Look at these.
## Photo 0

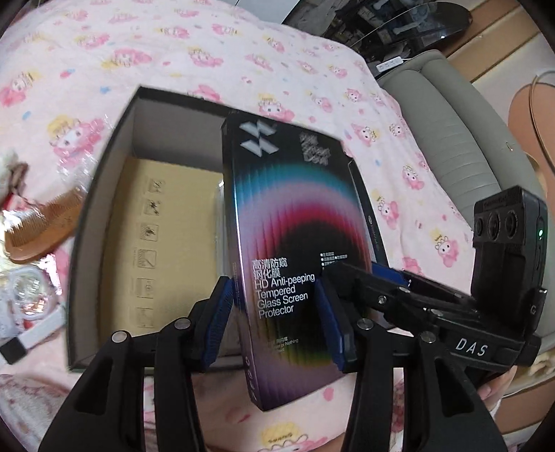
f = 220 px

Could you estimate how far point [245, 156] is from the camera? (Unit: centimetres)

11.4 cm

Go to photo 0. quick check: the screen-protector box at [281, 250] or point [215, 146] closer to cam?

The screen-protector box at [281, 250]

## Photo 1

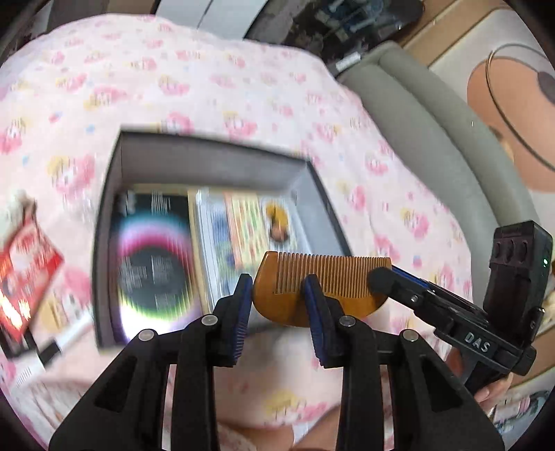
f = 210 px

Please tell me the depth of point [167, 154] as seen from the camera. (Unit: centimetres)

25.0 cm

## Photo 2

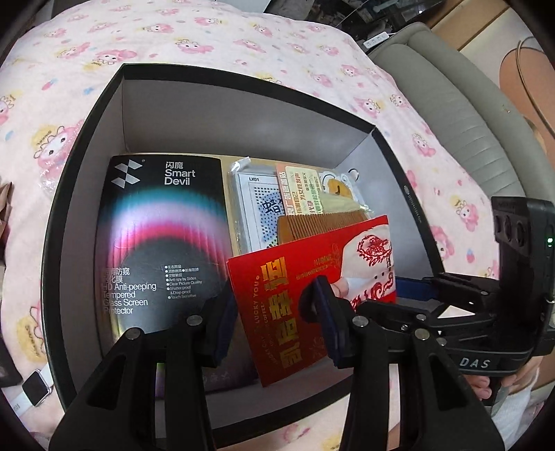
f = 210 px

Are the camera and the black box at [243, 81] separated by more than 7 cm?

Yep

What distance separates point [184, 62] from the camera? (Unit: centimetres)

25.5 cm

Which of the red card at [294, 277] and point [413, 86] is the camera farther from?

Point [413, 86]

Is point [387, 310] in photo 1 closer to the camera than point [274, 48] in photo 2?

Yep

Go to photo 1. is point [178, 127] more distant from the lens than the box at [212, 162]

Yep

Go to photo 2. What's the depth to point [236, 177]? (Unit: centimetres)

18.8 cm

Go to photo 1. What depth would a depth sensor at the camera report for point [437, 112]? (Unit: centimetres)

67.6 cm

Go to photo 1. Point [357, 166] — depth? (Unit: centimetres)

56.3 cm

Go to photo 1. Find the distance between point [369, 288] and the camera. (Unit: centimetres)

13.9 cm

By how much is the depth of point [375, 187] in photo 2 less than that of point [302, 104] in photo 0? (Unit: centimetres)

21.6 cm

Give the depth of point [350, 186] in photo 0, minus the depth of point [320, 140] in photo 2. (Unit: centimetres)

-9.7 cm

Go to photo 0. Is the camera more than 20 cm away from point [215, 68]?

Yep

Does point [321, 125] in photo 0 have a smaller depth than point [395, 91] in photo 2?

Yep

